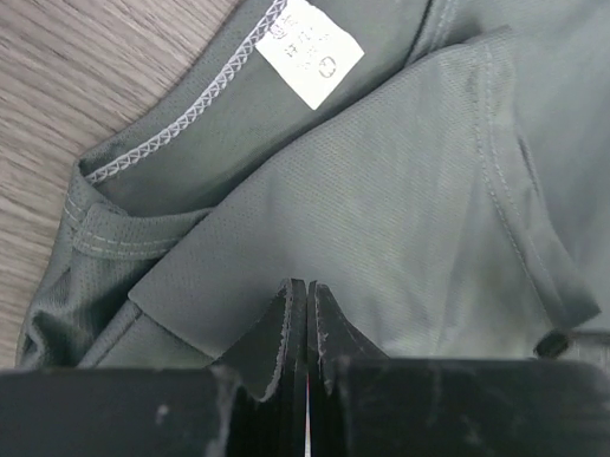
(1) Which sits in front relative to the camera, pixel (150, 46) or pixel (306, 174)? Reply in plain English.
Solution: The nearer one is pixel (150, 46).
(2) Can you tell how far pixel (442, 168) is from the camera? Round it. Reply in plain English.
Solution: It's 0.19 meters away.
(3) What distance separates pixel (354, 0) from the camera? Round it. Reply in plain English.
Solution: Around 0.15 meters.
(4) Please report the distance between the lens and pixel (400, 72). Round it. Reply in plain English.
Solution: Somewhere near 0.16 meters.
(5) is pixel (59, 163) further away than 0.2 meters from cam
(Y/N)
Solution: N.
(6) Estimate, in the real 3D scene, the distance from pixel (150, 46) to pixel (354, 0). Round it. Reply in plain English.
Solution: Roughly 0.07 meters.
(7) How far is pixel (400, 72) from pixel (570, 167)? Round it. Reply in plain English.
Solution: Around 0.13 meters, point to point.
